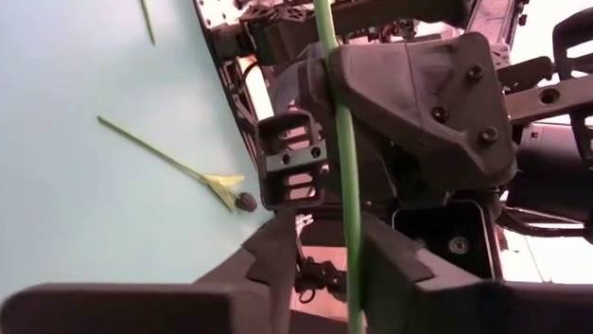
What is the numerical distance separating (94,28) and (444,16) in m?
0.43

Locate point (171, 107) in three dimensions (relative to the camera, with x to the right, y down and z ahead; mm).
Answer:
(-182, -87, 446)

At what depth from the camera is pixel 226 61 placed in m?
0.54

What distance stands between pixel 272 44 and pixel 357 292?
1.481ft

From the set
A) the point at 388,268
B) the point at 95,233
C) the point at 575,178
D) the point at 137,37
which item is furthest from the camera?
the point at 137,37

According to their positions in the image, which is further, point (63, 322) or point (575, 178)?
point (575, 178)

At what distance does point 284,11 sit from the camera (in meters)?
0.45

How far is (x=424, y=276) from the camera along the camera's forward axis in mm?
61

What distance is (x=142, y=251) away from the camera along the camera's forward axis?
390 millimetres

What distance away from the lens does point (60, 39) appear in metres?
0.31

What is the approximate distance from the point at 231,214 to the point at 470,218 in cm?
48.0

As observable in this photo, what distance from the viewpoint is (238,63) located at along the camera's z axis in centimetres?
57.8

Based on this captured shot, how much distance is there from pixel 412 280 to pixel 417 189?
78 millimetres

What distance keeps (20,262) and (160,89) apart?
256mm

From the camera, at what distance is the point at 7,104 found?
27.0 centimetres

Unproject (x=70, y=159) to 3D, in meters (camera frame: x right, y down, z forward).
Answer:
(-0.235, -0.008, 0.317)

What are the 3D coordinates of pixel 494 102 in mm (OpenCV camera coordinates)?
(66, -22, 102)

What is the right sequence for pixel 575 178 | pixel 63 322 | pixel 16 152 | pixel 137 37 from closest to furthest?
pixel 63 322 < pixel 575 178 < pixel 16 152 < pixel 137 37

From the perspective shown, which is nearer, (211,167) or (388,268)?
(388,268)

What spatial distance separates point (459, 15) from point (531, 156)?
1.018ft

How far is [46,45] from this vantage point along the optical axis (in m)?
0.30

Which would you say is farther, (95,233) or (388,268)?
(95,233)

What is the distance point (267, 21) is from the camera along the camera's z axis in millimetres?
459
